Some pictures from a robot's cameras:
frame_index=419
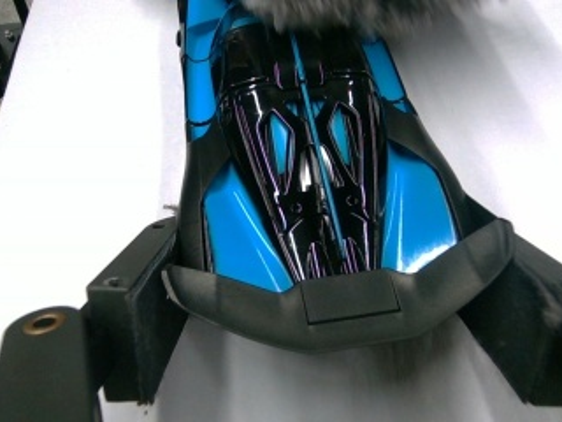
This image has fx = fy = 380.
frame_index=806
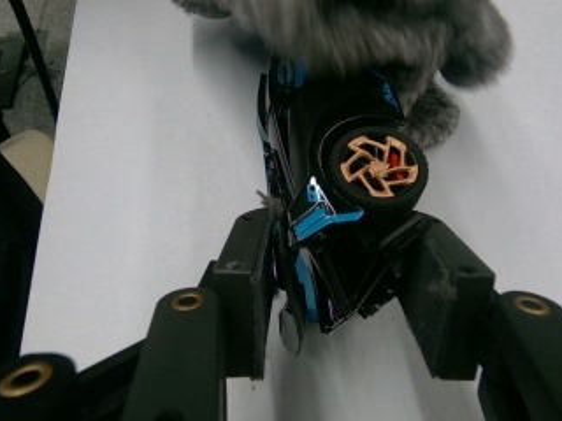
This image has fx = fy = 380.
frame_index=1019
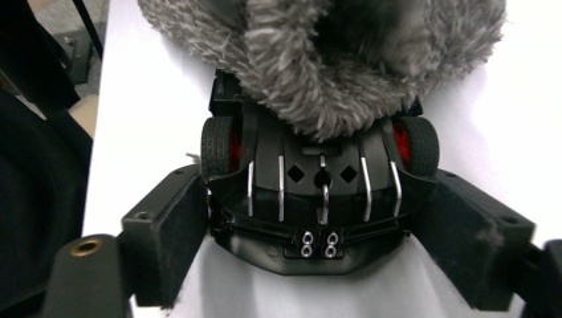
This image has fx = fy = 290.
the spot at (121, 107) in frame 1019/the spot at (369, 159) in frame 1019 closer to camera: the spot at (369, 159) in frame 1019
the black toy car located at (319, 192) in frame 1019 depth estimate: 7.1 cm
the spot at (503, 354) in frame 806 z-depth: 6.1 cm
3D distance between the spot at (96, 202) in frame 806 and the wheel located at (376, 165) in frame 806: 12.0 cm
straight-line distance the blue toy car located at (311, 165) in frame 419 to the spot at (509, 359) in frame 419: 5.2 cm
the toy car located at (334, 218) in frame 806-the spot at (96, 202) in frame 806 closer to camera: the toy car located at (334, 218) in frame 806
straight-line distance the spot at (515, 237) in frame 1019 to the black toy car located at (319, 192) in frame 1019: 4.1 cm
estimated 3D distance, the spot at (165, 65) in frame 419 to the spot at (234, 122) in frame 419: 8.0 cm
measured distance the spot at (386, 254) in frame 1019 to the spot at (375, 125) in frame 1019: 3.7 cm
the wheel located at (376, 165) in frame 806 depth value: 7.9 cm
